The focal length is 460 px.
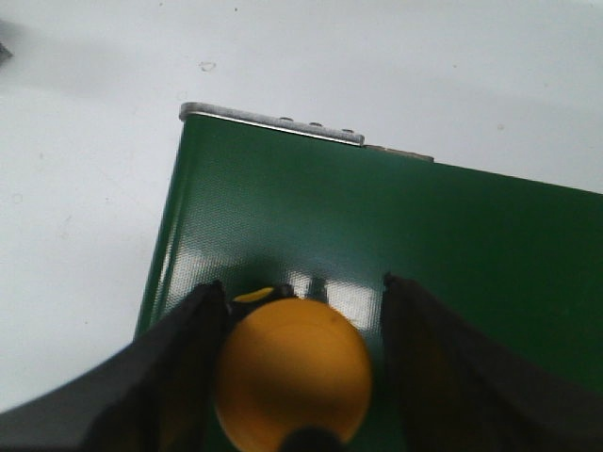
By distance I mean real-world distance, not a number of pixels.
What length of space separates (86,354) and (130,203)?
0.266ft

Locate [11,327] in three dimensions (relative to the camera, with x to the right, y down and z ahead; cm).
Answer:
(-15.0, 6.3, 24.0)

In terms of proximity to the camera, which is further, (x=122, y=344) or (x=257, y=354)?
(x=122, y=344)

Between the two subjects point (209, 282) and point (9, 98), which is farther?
point (9, 98)

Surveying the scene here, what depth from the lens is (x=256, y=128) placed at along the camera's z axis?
0.651ft

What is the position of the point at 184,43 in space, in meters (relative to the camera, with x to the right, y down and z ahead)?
(-0.069, -0.095, 0.273)

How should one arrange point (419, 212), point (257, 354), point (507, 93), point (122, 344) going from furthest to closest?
point (507, 93) → point (122, 344) → point (419, 212) → point (257, 354)

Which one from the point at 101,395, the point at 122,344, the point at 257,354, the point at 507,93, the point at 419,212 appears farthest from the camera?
the point at 507,93

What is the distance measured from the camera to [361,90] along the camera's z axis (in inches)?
10.98

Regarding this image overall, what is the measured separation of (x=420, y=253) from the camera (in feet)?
0.650

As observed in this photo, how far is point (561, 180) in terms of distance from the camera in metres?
0.280

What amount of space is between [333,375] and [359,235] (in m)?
0.092

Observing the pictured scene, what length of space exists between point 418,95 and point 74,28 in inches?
8.07

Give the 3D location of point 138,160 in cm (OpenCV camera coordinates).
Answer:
(-9.2, -2.5, 25.8)

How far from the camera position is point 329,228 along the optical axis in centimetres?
19.7

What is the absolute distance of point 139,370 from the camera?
0.258ft

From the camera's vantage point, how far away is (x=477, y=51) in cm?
29.1

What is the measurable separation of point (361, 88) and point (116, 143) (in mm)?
145

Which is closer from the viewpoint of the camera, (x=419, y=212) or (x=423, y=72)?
(x=419, y=212)

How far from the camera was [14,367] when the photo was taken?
237 millimetres

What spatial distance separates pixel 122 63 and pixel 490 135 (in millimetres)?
221

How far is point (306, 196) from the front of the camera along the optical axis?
0.648ft

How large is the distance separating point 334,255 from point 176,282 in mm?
65
